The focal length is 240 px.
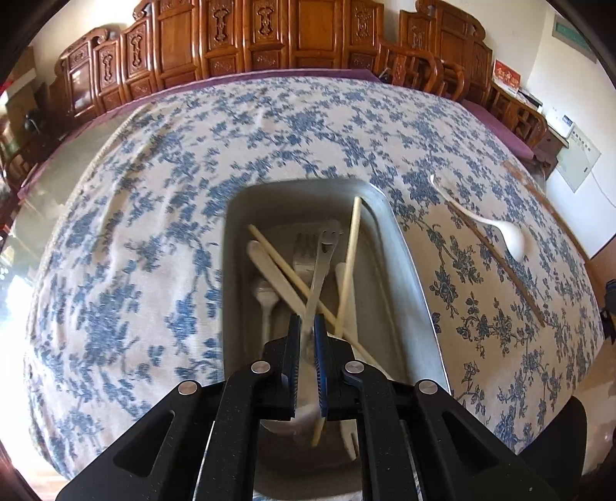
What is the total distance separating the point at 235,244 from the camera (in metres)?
0.168

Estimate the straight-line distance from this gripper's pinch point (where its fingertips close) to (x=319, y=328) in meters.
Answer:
0.022

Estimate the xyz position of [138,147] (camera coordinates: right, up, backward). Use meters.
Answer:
(-0.298, 0.201, -0.302)

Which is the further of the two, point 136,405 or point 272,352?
point 136,405

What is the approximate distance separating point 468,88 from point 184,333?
1.022 meters

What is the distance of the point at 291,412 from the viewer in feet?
0.215

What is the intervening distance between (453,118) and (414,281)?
22.06 inches

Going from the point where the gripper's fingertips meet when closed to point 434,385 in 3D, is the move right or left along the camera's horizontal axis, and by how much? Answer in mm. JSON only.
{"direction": "right", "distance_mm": 42}

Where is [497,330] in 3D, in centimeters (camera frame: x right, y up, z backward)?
(19.0, -6.8, -17.3)

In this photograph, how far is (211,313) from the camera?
175 mm

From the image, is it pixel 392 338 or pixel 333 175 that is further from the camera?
pixel 333 175

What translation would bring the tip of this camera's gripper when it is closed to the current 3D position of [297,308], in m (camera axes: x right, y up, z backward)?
(-0.007, 0.003, -0.031)

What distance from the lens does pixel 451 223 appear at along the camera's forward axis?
0.237 meters

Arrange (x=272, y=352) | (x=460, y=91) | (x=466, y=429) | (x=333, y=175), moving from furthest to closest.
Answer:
(x=460, y=91) > (x=333, y=175) > (x=272, y=352) > (x=466, y=429)

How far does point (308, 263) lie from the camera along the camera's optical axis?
0.182m

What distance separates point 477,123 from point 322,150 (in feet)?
1.799

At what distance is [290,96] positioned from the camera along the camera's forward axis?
0.397 m

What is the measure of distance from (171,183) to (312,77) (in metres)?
0.482

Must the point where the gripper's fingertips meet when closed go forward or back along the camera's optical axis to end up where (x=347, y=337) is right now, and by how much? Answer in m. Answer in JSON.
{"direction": "forward", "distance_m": 0.030}

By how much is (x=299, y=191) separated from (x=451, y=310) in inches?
6.66

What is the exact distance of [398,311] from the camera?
169mm

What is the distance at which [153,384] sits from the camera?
139mm

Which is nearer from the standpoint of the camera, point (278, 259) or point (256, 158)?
point (278, 259)

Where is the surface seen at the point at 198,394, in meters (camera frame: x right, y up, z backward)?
(-0.036, -0.044, -0.064)

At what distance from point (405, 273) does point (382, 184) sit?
0.149 m

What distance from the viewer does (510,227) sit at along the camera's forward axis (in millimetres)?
216

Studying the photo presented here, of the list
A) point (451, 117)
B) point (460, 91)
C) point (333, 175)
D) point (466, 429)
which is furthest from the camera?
point (460, 91)
